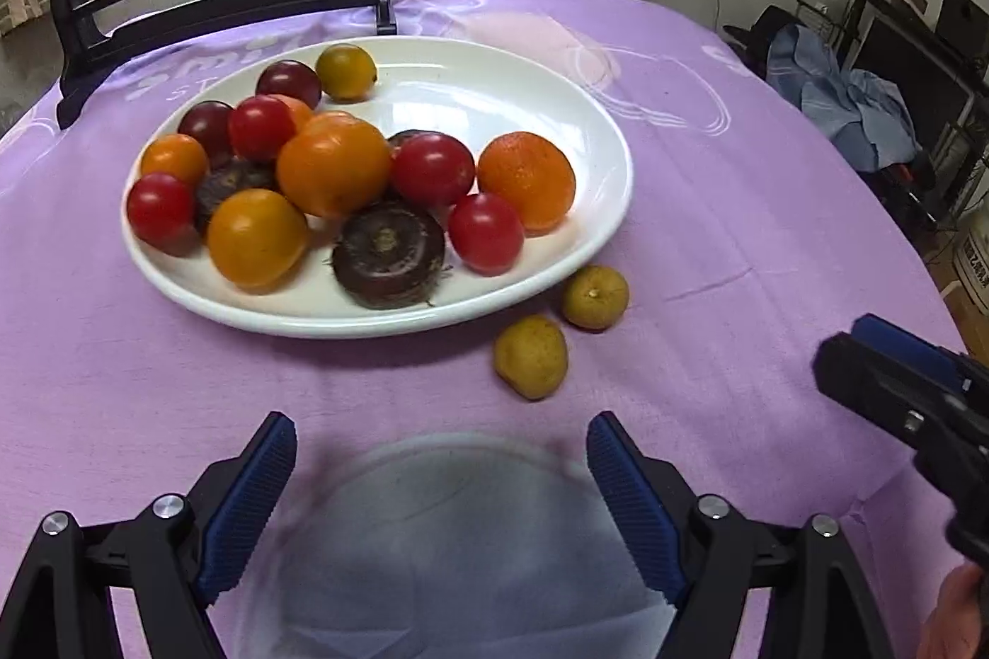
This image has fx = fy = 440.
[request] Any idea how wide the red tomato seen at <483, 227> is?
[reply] 2.7 cm
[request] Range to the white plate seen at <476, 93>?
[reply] 26.0 cm
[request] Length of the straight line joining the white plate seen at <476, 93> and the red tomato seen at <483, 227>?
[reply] 15.4 cm
